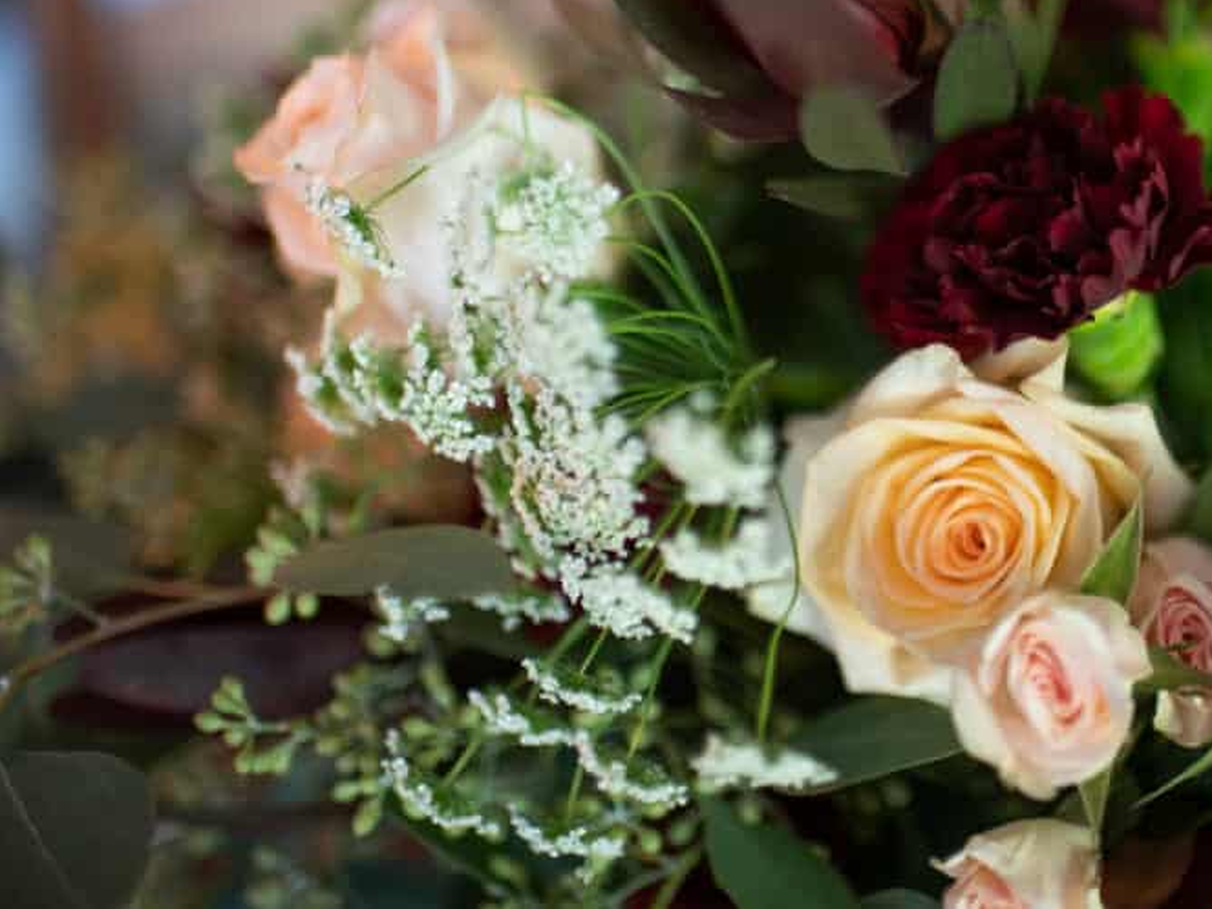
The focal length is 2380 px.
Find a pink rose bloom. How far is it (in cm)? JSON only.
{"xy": [958, 505], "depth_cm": 37.8}
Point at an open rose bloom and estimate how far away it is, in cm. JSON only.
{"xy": [403, 154], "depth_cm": 41.8}
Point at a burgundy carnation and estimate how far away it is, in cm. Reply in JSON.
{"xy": [1052, 225], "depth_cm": 37.9}
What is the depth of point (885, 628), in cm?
37.9
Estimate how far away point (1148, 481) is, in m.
0.40
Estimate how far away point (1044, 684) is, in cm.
36.2
